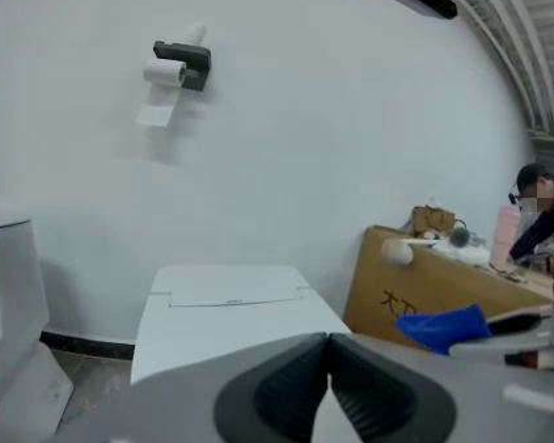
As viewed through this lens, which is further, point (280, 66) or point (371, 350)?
point (280, 66)

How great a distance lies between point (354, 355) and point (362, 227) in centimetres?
83.7

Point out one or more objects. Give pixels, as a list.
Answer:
- paper roll holder (199, 58)

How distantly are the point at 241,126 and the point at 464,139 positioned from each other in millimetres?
1412

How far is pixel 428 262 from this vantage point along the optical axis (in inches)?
18.94

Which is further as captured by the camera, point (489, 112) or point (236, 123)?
point (489, 112)

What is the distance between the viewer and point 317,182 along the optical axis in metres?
0.74

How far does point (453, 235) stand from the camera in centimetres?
56.4

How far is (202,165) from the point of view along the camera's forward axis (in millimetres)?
640

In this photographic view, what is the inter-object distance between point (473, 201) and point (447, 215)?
0.74m

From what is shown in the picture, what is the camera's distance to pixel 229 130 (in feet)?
2.09

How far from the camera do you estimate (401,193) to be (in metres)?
0.86

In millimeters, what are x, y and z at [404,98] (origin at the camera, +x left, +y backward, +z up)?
(-586, -754, 624)

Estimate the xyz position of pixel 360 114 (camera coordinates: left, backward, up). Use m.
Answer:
(-0.330, -0.724, 0.458)

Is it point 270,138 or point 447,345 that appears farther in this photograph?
point 270,138

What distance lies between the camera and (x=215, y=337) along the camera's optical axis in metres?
0.32

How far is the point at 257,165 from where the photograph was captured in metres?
0.68

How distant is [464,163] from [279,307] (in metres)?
1.50
